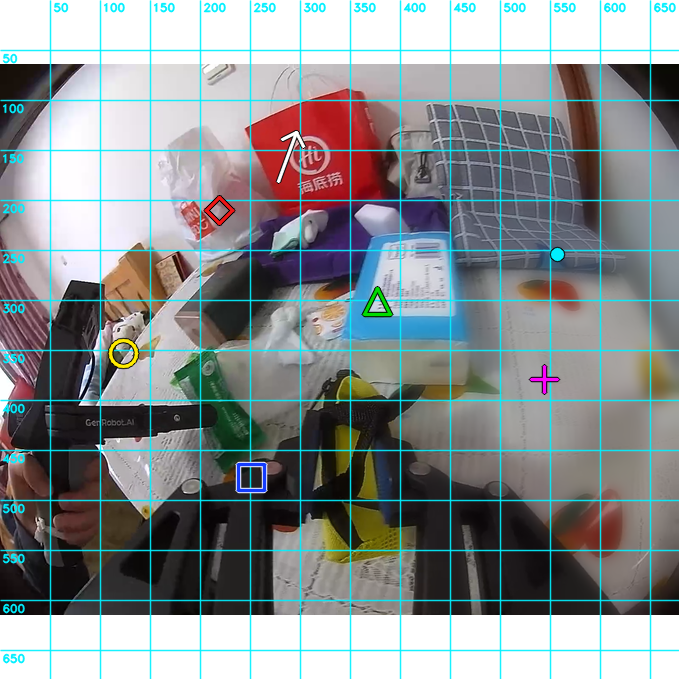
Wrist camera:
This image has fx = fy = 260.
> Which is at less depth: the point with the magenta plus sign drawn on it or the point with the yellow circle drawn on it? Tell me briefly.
I'd say the point with the magenta plus sign drawn on it.
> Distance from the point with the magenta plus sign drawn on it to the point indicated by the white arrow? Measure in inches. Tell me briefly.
21.6 inches
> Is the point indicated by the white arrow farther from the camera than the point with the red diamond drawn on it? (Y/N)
N
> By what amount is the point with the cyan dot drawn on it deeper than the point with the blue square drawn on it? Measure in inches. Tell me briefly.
The gap is 6.1 inches.
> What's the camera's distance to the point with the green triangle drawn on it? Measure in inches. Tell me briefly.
Estimated at 7.7 inches.
